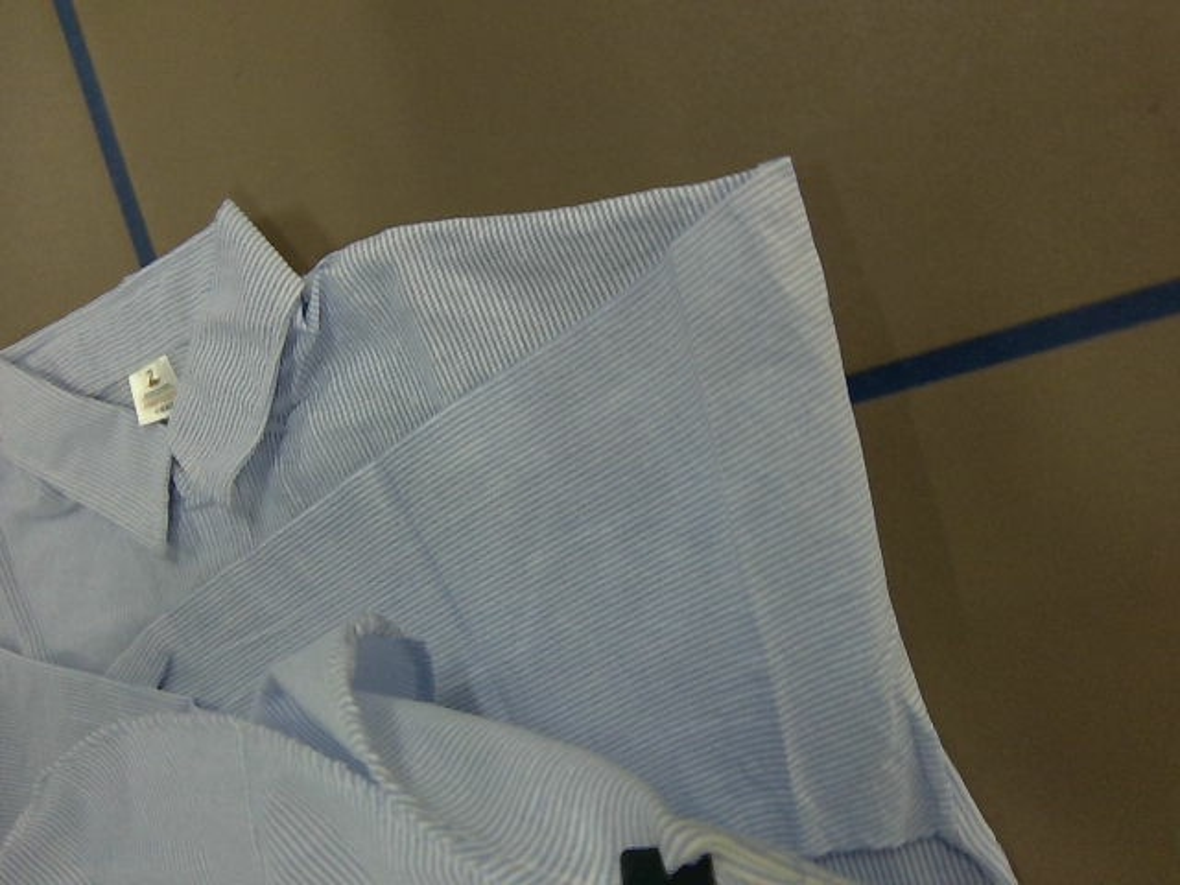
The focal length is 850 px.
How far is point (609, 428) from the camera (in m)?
0.301
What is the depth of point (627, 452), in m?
0.300
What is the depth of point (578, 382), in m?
0.303
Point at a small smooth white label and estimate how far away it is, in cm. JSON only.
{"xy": [153, 386], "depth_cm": 37.0}
